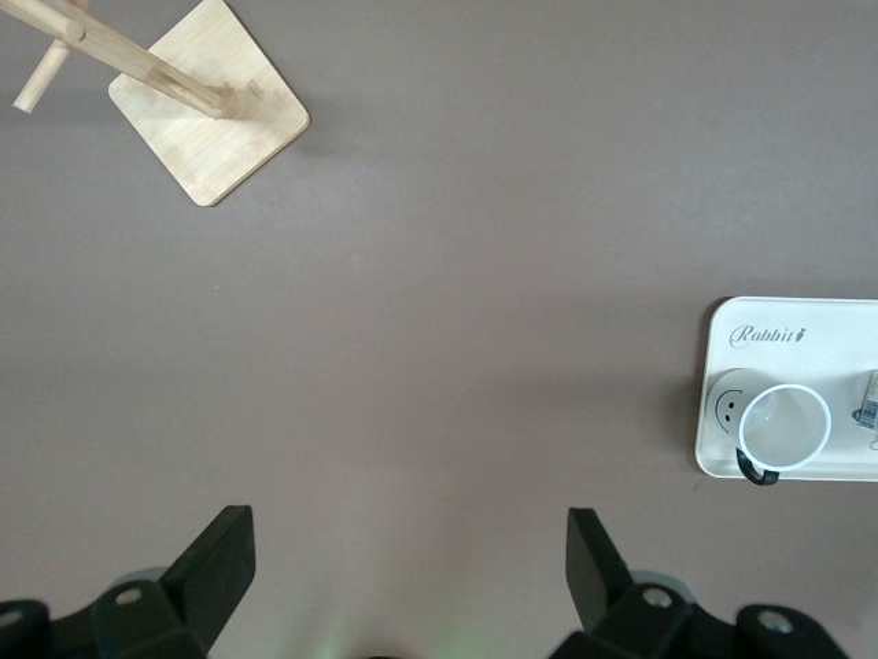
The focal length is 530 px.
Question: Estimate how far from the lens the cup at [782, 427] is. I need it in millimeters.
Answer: It's about 601 mm away.

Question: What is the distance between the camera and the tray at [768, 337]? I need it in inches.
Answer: Its depth is about 24.3 in.

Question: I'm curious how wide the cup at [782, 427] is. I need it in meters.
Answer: About 0.099 m, judging by the image.

